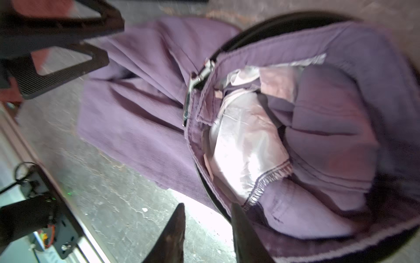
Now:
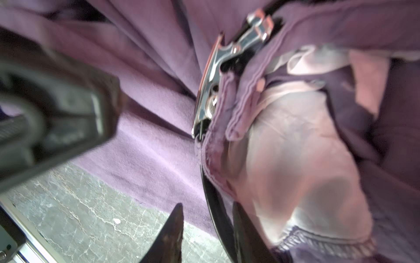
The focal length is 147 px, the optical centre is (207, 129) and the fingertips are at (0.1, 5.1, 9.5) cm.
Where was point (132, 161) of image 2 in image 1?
[152, 155]
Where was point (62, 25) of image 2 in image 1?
[116, 83]
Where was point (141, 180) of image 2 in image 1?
[159, 168]
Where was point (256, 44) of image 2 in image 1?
[208, 74]
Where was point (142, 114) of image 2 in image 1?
[157, 121]
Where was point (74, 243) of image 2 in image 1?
[115, 232]
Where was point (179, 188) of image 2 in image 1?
[184, 172]
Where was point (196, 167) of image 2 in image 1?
[189, 150]
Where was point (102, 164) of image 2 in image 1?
[135, 159]
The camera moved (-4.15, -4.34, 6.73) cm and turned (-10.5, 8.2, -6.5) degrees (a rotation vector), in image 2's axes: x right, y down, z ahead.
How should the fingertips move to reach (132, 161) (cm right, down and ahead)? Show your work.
Match in image 1: (152, 155)
Lens distortion: small
With the camera's turn undone = (152, 155) rotated by (10.5, -8.2, 6.5) degrees = (126, 121)
Shift in y = 121 − 161 = -40 px
Pixels from centre = 121 − 129 = -8 px
Depth = (focal length × move down − pixels from centre × move ahead) ÷ shift = (147 × (-4.34) − (-8) × 6.73) ÷ (-40) = (-637.98 − (-53.84)) ÷ (-40) = -584.14 ÷ (-40) = 14.6 cm
Right of the camera ≈ -7.5 cm
Down from the camera ≈ 2.9 cm
Offset = (right, down, depth) − fingertips = (-7.5, 2.9, 14.6) − (0.1, 5.1, 9.5) = (-7.6, -2.2, 5.1) cm
Is that point where the fingertips would close? no
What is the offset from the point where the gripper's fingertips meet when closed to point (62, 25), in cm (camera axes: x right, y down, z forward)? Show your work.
Match in image 1: (116, 83)
Lens distortion: small
With the camera's turn undone = (116, 83) rotated by (10.5, -8.2, 6.5) degrees = (82, 30)
Shift in x = 82 − 62 = 20 px
Pixels from centre = 82 − 207 = -125 px
Depth = (focal length × move right − pixels from centre × move ahead) ÷ shift = (147 × (-4.15) − (-125) × 6.73) ÷ 20 = (-610.05 − (-841.25)) ÷ 20 = 231.2 ÷ 20 = 11.6 cm
Right of the camera ≈ -11.5 cm
Down from the camera ≈ -7.7 cm
Offset = (right, down, depth) − fingertips = (-11.5, -7.7, 11.6) − (0.1, 5.1, 9.5) = (-11.6, -12.8, 2.1) cm
Is that point where the fingertips would close? no
